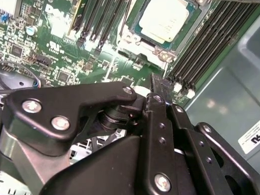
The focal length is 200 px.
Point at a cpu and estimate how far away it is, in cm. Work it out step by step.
Location: (165, 14)
Edges: (147, 6), (181, 27)
Size in pixels = √((181 - 147)² + (27 - 6)²) = 40 px
Actual size ≈ 4.3 cm
Depth = focal length · actual size / size in pixels = 200 · 4.3 / 40 = 21.5 cm
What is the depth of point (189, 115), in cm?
26.7
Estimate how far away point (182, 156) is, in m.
0.09
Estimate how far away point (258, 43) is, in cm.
20.8
